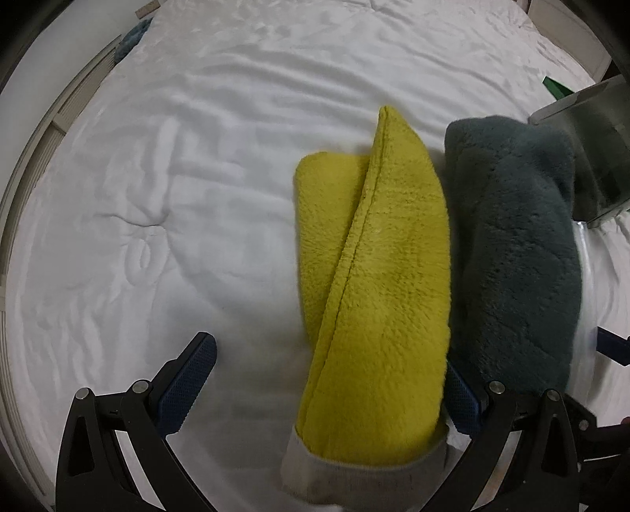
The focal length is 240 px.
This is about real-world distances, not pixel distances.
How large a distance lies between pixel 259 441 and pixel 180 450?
0.07 meters

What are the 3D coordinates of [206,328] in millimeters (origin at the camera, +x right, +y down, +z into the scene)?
(-65, 38, 129)

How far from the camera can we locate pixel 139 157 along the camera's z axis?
0.555 ft

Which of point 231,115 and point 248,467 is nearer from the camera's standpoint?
point 248,467

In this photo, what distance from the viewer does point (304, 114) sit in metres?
0.16

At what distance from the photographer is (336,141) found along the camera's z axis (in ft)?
0.50

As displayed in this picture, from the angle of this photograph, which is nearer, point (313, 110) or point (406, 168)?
point (406, 168)

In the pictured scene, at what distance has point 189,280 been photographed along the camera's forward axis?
137 mm

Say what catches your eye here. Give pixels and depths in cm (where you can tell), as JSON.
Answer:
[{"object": "white bed sheet", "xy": [177, 177], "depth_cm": 15.7}, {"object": "dark teal towel", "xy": [516, 252]}, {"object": "folded yellow fleece towel", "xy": [374, 276], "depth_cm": 9.0}]

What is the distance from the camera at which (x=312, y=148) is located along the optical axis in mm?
152

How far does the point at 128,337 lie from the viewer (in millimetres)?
129

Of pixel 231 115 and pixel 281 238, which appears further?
pixel 231 115

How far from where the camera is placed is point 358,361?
0.08 m

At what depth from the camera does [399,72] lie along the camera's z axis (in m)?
0.17

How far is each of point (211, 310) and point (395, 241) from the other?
0.352 feet

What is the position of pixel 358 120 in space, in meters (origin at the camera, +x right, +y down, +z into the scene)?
(0.032, -0.107, 0.155)

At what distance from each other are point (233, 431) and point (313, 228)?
0.419 feet

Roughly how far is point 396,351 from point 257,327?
0.08 m
